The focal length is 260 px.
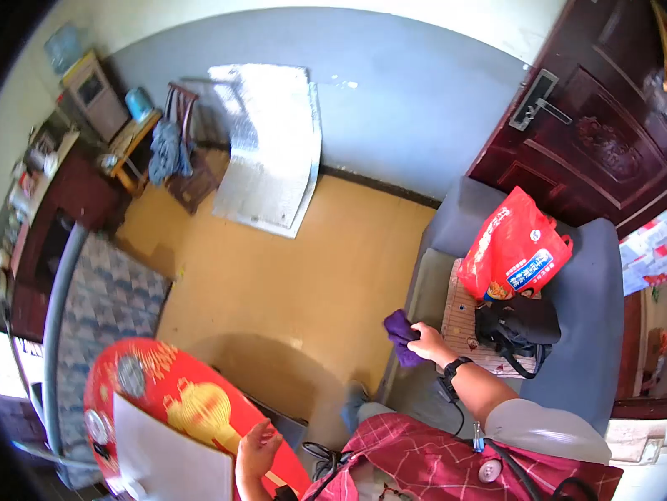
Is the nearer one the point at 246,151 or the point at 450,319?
the point at 450,319

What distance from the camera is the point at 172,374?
54.1 cm

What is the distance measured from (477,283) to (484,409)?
553 mm

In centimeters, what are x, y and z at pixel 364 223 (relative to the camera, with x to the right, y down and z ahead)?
(15.9, -13.8, 130.8)

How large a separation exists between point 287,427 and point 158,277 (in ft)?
3.115

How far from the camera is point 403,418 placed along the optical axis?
530 millimetres

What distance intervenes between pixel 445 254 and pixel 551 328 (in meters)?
0.513

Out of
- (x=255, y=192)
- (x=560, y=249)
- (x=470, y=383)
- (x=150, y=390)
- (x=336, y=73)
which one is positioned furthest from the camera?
(x=255, y=192)

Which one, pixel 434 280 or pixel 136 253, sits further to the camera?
pixel 136 253

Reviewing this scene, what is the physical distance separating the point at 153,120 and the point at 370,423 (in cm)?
186.7

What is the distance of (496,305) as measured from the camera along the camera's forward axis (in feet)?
2.514

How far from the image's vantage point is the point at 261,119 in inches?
46.87

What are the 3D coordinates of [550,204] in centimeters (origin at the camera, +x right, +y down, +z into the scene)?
(81.6, -18.1, 70.0)

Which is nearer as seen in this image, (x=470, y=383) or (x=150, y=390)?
(x=470, y=383)

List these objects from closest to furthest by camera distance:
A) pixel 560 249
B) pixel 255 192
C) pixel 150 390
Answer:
pixel 150 390 → pixel 560 249 → pixel 255 192

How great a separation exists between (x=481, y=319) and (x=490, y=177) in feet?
1.704

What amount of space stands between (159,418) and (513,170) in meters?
1.395

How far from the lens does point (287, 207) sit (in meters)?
1.361

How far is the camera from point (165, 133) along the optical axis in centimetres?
100.6

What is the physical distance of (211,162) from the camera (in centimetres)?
144.8

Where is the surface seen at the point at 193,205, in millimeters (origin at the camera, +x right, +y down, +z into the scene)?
(-840, -265, 1348)

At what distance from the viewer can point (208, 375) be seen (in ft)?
1.831

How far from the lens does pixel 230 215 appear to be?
1.373 meters
